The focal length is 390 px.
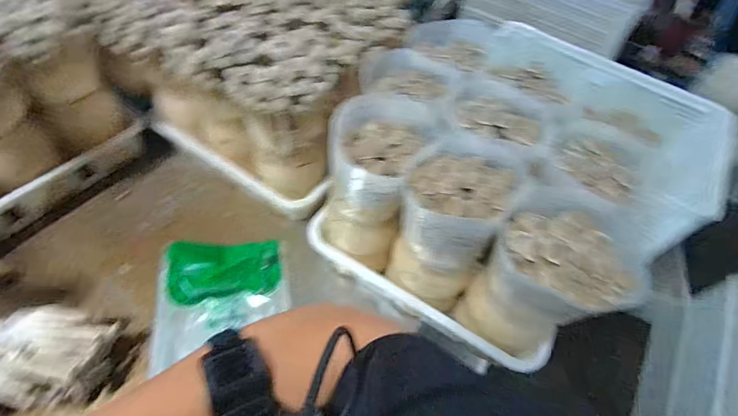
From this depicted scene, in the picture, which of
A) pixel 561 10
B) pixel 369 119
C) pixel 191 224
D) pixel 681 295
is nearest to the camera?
pixel 369 119

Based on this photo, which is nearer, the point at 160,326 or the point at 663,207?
the point at 160,326

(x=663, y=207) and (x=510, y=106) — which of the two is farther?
(x=663, y=207)

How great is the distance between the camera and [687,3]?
5.273 feet

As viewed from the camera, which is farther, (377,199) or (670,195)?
(670,195)

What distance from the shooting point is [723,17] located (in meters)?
1.442

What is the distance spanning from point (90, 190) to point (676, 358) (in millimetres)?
1856

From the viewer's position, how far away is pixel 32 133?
712 millimetres

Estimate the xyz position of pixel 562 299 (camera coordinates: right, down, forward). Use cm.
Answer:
(21.3, 10.1, 42.4)

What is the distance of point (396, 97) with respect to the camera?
607mm

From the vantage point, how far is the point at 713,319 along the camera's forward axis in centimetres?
125.5

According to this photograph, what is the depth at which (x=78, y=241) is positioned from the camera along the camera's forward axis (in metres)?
0.750

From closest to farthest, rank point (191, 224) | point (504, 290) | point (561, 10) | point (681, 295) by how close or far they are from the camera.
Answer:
1. point (504, 290)
2. point (191, 224)
3. point (561, 10)
4. point (681, 295)

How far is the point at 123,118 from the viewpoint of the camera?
2.701ft

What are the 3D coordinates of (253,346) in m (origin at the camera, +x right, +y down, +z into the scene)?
(-0.077, 0.091, 0.255)

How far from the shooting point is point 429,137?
1.813 ft

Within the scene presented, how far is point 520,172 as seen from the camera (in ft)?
1.650

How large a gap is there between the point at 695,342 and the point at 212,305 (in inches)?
60.27

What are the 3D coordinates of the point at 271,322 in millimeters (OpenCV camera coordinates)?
(-70, 81, 274)

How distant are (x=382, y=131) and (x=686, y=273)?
1.675m

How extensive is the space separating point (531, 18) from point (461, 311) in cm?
132.6

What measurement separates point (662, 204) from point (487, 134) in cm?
55.4

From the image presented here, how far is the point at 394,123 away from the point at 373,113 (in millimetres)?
34
